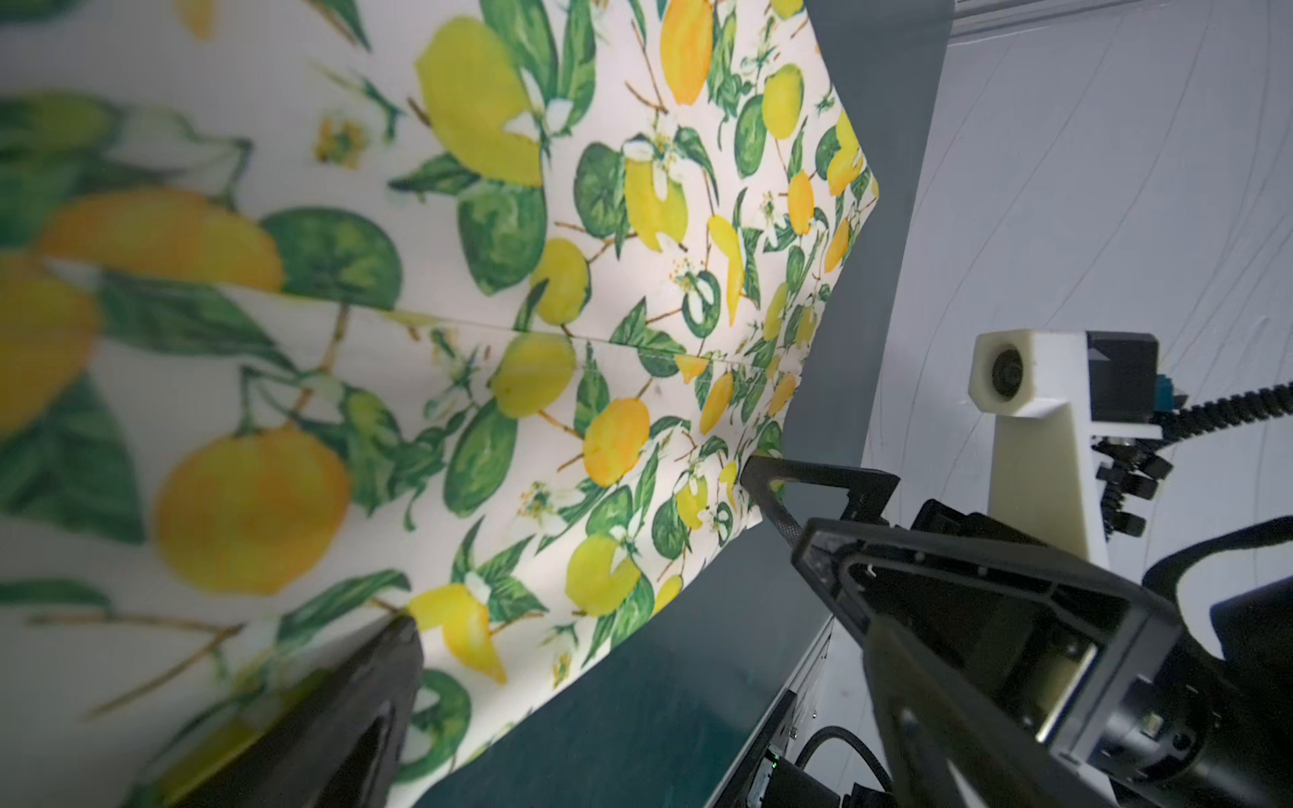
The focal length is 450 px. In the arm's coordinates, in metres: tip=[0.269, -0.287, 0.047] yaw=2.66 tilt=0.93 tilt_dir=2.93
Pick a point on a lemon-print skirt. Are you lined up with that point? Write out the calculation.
Lemon-print skirt: at (419, 264)
Going straight down, the gripper lands at: (515, 579)
Offset right in the picture ≈ -0.019 m
Offset up in the picture ≈ 0.073 m
Picture right, in the arm's axes = (cos(yaw), sin(yaw)) = (cos(2.66), sin(2.66)) = (-0.886, 0.463)
Picture up, in the arm's axes = (-sin(yaw), cos(yaw)) = (-0.463, -0.886)
Move = offset right × picture right + offset up × picture up = -0.019 × (-0.886, 0.463) + 0.073 × (-0.463, -0.886) = (-0.017, -0.073) m
Target = tip + move = (0.269, -0.287) + (-0.017, -0.073) = (0.252, -0.360) m
Length of the move = √((-0.017)² + (-0.073)²) = 0.075 m
Lined up (within 0.02 m)? 0.075 ≥ 0.02, so no
